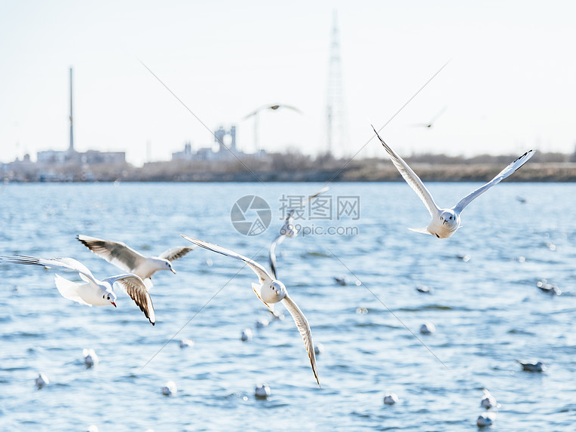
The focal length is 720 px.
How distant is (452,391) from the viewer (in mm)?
19490

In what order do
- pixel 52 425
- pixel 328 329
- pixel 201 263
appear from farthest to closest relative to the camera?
pixel 201 263
pixel 328 329
pixel 52 425

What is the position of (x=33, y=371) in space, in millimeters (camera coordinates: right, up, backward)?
(-7387, -4510, -21117)

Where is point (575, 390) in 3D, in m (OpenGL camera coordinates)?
(7.74, -4.69, -19.44)

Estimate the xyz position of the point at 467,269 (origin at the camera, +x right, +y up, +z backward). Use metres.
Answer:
(10.60, -3.16, -42.62)

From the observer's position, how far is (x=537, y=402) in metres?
18.6

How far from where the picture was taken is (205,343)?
78.7 ft

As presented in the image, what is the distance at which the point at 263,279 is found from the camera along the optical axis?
35.8ft

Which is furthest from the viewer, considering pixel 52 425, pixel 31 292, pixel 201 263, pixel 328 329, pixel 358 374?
pixel 201 263

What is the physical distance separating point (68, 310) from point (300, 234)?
101 feet

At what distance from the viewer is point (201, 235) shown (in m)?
58.2

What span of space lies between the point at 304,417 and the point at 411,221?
58036mm

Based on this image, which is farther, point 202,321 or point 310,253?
point 310,253

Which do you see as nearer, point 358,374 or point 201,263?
point 358,374

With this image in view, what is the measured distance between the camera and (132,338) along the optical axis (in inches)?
991

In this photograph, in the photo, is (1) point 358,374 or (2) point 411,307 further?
(2) point 411,307

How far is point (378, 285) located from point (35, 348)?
18095mm

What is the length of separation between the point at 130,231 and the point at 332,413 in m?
46.1

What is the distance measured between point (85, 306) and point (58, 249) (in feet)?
61.6

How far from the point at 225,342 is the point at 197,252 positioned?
94.5 ft

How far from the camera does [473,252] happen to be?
50.9m

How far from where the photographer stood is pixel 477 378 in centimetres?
2058

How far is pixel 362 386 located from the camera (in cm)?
1983
